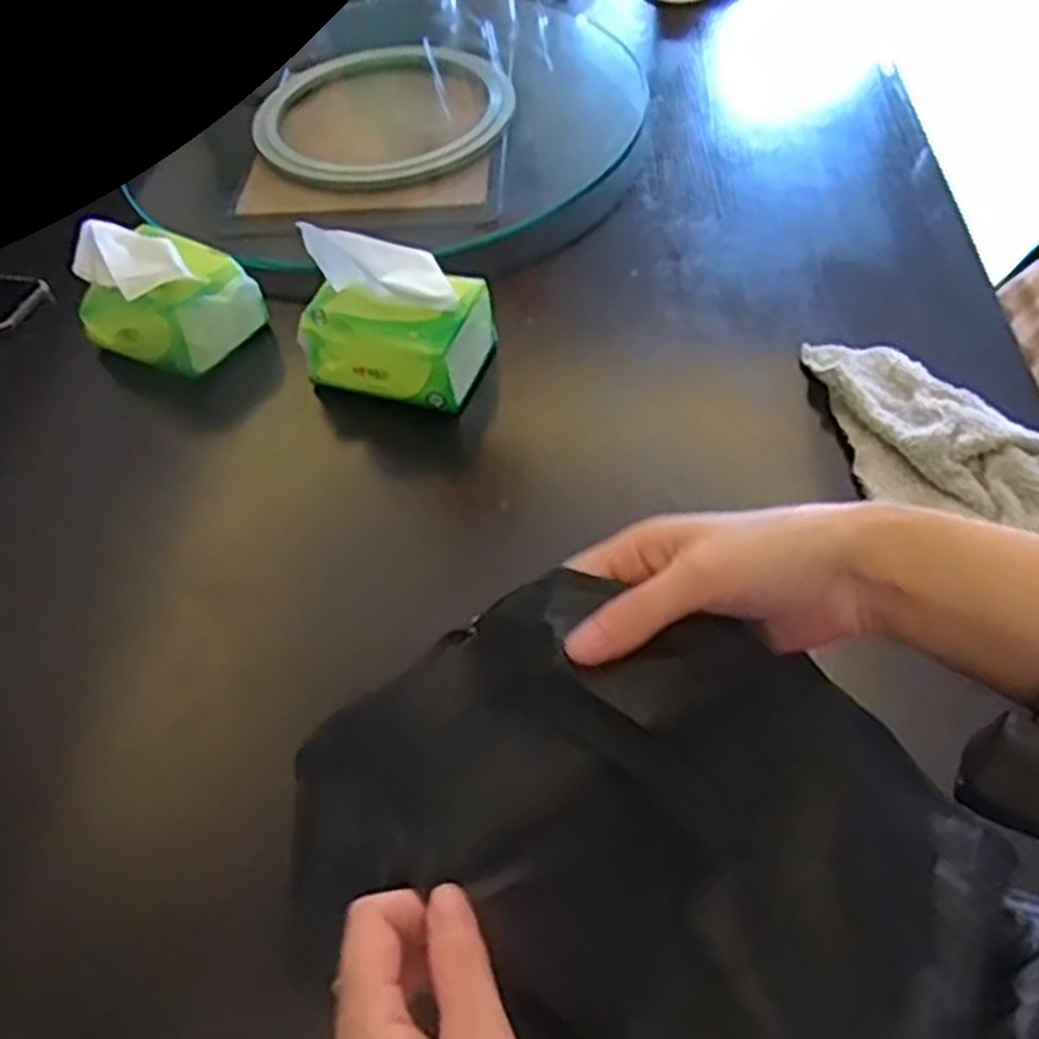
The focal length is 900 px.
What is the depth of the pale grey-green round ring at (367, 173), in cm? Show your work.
Edge pixels: (252, 135), (515, 101)
Real span ≈ 29.4 cm
Span in the image = √((515 - 252)² + (135 - 101)²) = 265 px
Distance = focal length · real span / span in the image = 900 · 29.4 / 265 = 99.8 cm
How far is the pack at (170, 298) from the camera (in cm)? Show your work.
Edge pixels: (72, 261), (265, 326)
Real span ≈ 17.3 cm
Span in the image = √((265 - 72)² + (326 - 261)²) = 204 px
Distance = focal length · real span / span in the image = 900 · 17.3 / 204 = 76.3 cm
